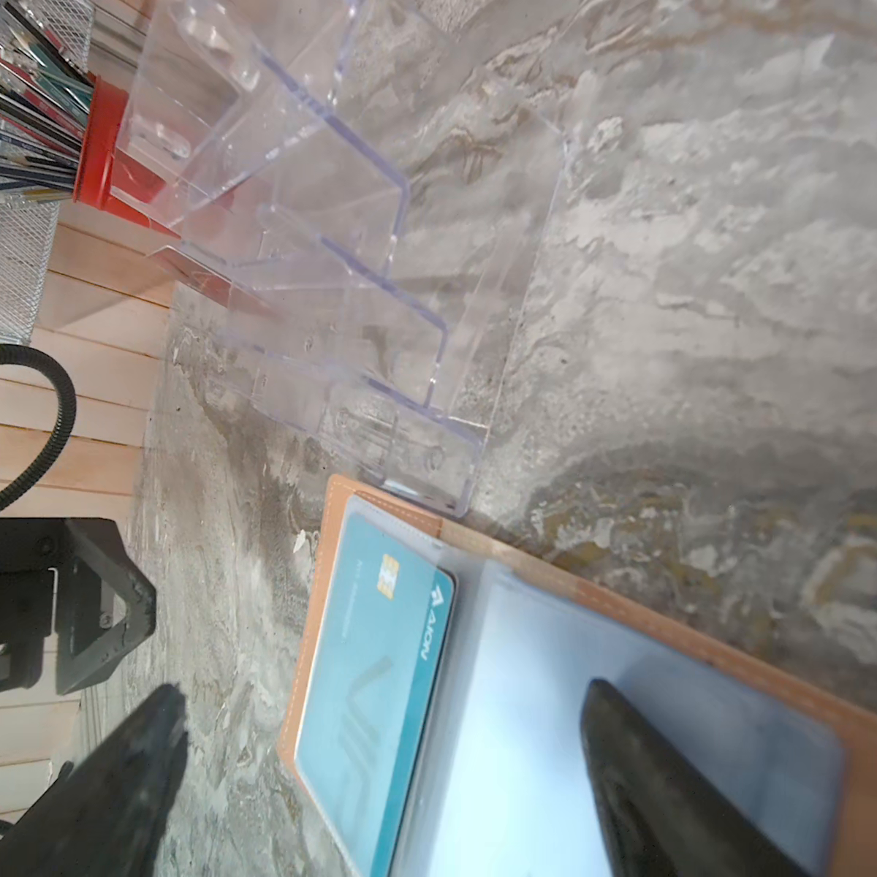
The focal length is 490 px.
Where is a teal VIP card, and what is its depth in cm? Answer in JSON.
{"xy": [387, 595], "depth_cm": 15.5}
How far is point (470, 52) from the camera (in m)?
0.180
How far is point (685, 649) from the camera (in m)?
0.092
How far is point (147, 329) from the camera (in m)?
0.647
